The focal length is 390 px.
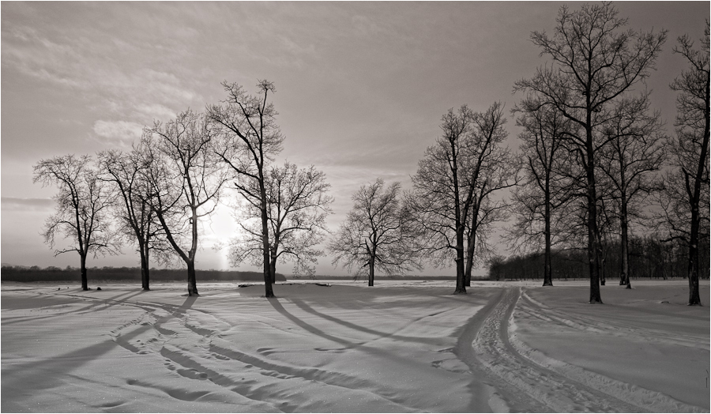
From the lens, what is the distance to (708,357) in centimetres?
670

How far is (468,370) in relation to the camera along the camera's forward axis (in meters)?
6.44

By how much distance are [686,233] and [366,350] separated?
1690cm

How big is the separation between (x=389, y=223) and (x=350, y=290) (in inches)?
456

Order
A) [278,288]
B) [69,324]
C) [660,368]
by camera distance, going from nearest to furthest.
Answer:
[660,368] < [69,324] < [278,288]

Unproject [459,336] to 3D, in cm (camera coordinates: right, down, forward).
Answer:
(255, 318, 948)

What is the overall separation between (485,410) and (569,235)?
786 inches

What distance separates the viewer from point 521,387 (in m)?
5.64

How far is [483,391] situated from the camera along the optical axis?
5.43 metres

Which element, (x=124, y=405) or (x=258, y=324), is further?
(x=258, y=324)

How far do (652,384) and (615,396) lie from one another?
28.0 inches

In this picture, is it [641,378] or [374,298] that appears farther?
[374,298]

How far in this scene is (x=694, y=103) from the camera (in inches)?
641

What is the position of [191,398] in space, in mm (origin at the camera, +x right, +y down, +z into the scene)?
(-2256, 2637, 5305)

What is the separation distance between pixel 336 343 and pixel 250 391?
3487 millimetres

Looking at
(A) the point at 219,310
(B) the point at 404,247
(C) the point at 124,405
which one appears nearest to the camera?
(C) the point at 124,405

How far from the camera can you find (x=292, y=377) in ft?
20.4

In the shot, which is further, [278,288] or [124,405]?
[278,288]

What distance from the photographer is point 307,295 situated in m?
24.7

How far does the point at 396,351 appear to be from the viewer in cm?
779

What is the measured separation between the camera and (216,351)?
818 centimetres

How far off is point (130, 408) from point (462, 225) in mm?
21981

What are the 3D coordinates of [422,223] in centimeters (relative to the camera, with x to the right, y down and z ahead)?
(430, 104, 2484)
